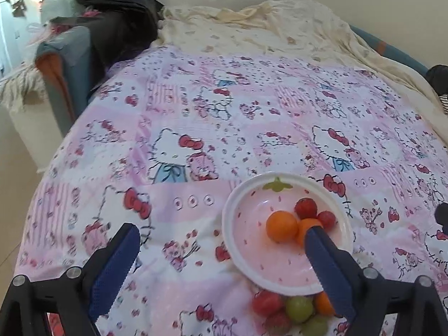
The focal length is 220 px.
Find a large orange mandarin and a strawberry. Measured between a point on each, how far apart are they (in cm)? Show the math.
Large orange mandarin: pixel (280, 223), depth: about 27.4 cm
Strawberry: pixel (306, 208), depth: about 30.7 cm
Difference in the image plane: about 5.0 cm
Depth difference = 30.7 - 27.4 = 3.3 cm
Straight-line distance = sqrt(difference in the image plane^2 + depth difference^2) = sqrt(5.0^2 + 3.3^2) = 6.0 cm
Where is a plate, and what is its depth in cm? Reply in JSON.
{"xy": [280, 268], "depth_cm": 26.4}
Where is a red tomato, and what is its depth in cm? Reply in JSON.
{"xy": [266, 302], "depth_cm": 20.8}
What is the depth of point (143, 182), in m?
0.309
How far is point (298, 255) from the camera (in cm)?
28.1
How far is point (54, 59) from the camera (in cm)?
29.9
